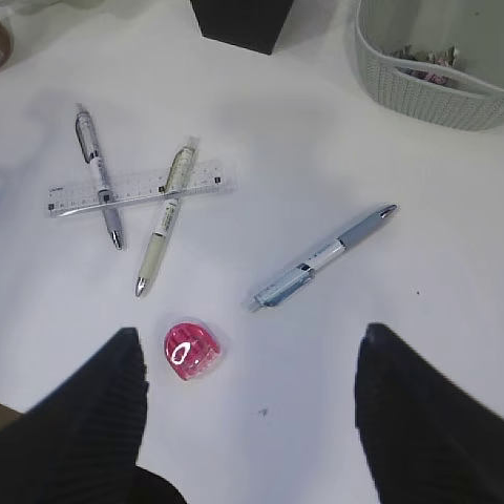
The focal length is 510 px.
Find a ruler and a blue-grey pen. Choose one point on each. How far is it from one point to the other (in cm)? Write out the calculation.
Ruler: at (137, 188), depth ≈ 45.8 cm
Blue-grey pen: at (297, 277), depth ≈ 41.4 cm
Difference in the image plane ≈ 15.8 cm
Depth difference = 45.8 - 41.4 = 4.4 cm
Total distance = sqrt(difference in the image plane^2 + depth difference^2) = sqrt(15.8^2 + 4.4^2) = 16.4 cm
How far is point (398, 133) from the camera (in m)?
0.446
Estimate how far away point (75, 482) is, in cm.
7.6
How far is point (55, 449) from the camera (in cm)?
7.2
